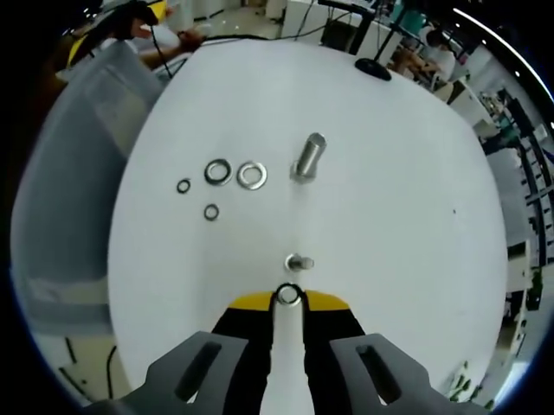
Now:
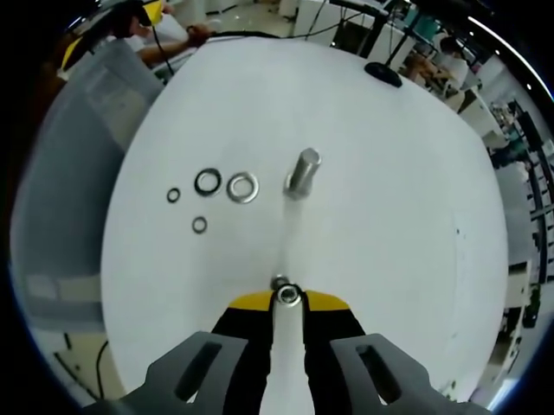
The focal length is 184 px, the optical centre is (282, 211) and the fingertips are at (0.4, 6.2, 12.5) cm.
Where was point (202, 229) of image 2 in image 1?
[214, 216]
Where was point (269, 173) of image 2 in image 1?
[276, 160]
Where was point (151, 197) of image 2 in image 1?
[159, 191]
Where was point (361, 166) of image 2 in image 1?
[359, 153]
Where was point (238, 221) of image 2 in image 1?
[248, 208]
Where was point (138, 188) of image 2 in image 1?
[146, 183]
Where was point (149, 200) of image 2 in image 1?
[158, 193]
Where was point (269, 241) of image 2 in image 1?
[278, 228]
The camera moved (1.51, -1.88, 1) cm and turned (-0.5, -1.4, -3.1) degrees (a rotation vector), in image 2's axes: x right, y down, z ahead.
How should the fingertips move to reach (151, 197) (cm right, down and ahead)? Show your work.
Match in image 1: (159, 191)
Lens distortion: too large to triangulate
Estimated depth ≈ 18.1 cm
Right of the camera ≈ -15.9 cm
Down from the camera ≈ -1.7 cm
Offset = (right, down, depth) - fingertips = (-15.9, -1.7, 18.1) - (0.4, 6.2, 12.5) = (-16.3, -7.9, 5.6) cm
Between the fingers? no
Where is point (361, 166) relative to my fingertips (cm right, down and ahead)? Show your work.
Match in image 1: (359, 153)
Lens distortion: too large to triangulate
Estimated depth ≈ 22.5 cm
Right of the camera ≈ 10.5 cm
Down from the camera ≈ -6.0 cm
Offset = (right, down, depth) - fingertips = (10.5, -6.0, 22.5) - (0.4, 6.2, 12.5) = (10.1, -12.2, 10.0) cm
Between the fingers? no
